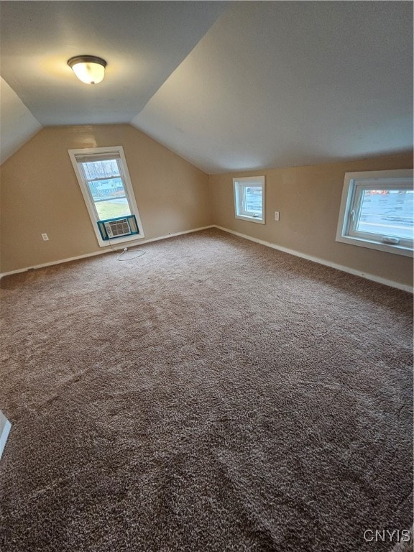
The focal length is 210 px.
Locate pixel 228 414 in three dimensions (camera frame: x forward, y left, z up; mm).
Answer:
(1161, -122, -771)

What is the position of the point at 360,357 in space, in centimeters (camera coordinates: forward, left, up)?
(139, -103, -55)

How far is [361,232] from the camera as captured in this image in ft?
7.27

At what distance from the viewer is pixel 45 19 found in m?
1.08

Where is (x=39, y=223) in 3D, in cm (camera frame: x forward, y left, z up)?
(326, 262, 83)

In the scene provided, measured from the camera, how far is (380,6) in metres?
0.88

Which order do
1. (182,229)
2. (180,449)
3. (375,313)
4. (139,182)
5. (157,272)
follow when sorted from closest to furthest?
(180,449), (375,313), (157,272), (139,182), (182,229)

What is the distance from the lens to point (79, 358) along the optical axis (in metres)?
1.63

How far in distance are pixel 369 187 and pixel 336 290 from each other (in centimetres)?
104

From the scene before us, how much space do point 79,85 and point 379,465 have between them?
330cm

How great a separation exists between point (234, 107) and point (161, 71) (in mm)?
685

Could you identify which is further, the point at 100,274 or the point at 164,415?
the point at 100,274

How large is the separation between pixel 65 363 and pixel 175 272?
5.19 feet

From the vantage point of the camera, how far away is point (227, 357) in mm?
1505

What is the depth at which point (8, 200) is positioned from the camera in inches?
118

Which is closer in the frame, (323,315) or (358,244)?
(323,315)

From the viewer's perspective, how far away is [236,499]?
0.86 meters

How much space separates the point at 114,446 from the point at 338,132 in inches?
105

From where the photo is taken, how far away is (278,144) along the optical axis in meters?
2.21

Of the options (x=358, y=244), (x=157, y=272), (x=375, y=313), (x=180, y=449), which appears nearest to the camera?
(x=180, y=449)

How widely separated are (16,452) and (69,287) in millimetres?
2004

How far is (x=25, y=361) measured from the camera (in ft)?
5.40

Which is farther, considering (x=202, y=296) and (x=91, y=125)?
(x=91, y=125)
